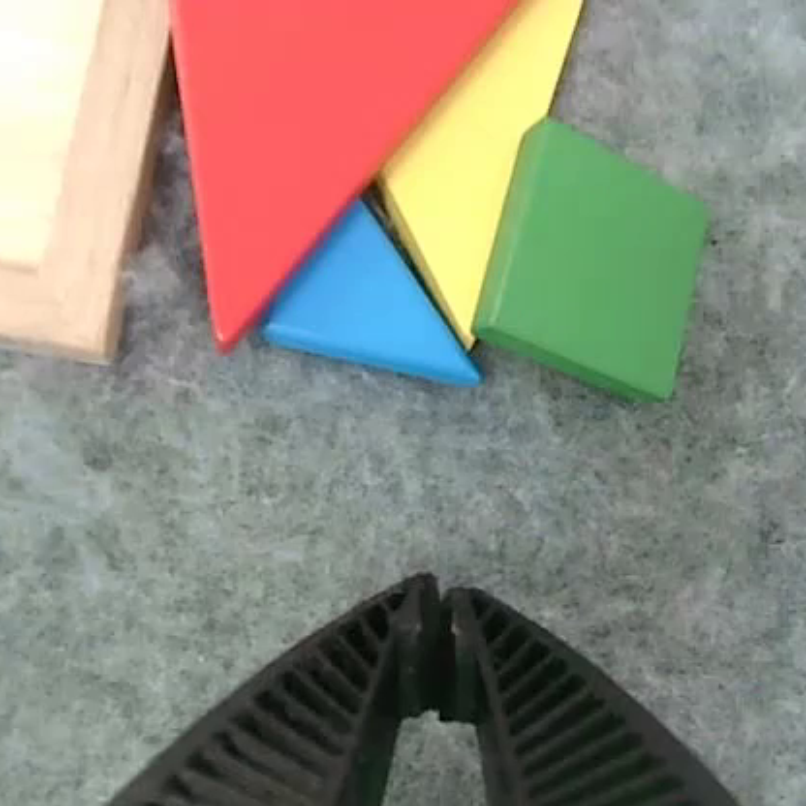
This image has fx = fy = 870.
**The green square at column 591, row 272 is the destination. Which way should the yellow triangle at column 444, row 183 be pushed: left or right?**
right

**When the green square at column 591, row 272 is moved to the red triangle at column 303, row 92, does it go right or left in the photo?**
left

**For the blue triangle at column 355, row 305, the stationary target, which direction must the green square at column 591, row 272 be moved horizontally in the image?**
left

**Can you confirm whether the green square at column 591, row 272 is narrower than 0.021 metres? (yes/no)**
no

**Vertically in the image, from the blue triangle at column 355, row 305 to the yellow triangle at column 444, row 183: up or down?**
up

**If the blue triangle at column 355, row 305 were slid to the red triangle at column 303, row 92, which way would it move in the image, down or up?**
up

